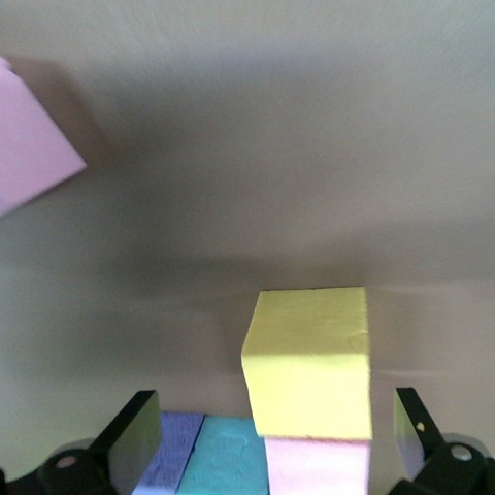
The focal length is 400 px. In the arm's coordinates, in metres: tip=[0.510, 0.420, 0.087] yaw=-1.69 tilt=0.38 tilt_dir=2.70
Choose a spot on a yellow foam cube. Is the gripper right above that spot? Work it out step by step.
Yellow foam cube: at (309, 363)
Spot straight below the gripper: (290, 340)
Error right in the picture ≈ 0.011 m
Error up in the picture ≈ -0.004 m
Picture right, in the arm's axes = (cos(yaw), sin(yaw)) = (cos(-1.69), sin(-1.69)) = (-0.119, -0.993)
Picture up, in the arm's axes = (-sin(yaw), cos(yaw)) = (0.993, -0.119)
Move = error right × picture right + error up × picture up = 0.011 × (-0.119, -0.993) + (-0.004) × (0.993, -0.119) = (-0.005, -0.010) m
Goal = tip + move = (0.510, 0.420) + (-0.005, -0.010) = (0.505, 0.410) m
Length of the move = √((-0.005)² + (-0.010)²) = 0.011 m
Lined up (within 0.02 m)? 0.011 < 0.02, so yes
